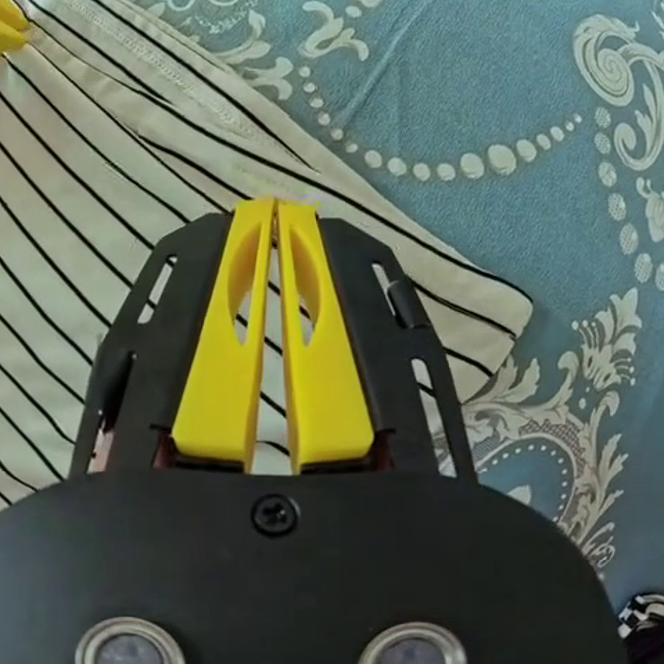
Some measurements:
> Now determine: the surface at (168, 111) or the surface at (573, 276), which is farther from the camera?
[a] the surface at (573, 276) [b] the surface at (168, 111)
a
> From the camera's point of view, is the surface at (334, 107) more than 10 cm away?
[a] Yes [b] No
a
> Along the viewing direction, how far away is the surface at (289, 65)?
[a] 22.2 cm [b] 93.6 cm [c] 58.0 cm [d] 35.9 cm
a
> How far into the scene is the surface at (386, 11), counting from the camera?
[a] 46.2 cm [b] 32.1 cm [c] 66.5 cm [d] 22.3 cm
d
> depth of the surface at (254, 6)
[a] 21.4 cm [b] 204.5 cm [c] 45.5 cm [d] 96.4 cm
a
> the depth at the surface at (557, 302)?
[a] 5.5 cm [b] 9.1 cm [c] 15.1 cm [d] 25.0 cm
d
